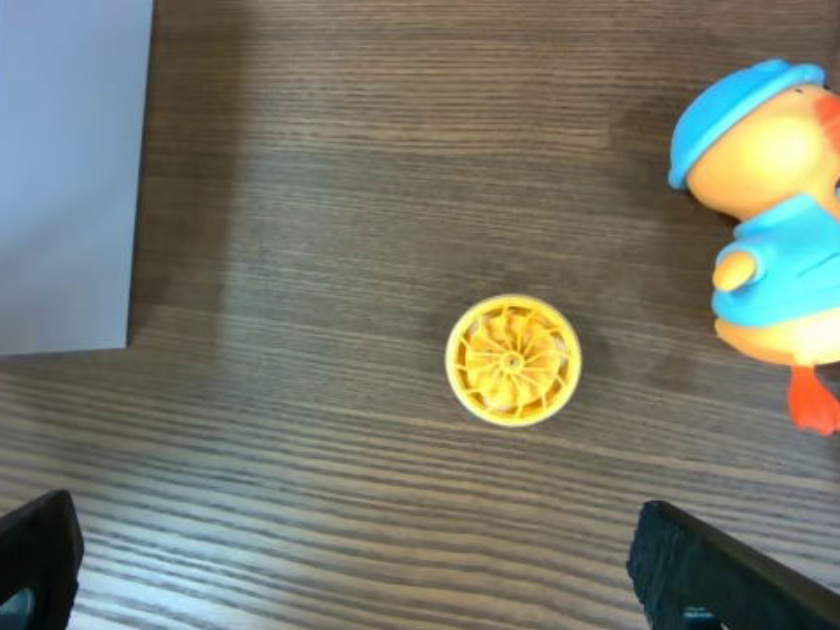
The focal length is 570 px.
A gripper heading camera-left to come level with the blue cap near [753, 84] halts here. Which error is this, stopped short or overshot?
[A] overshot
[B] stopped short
A
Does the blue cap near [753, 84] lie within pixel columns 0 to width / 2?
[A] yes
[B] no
B
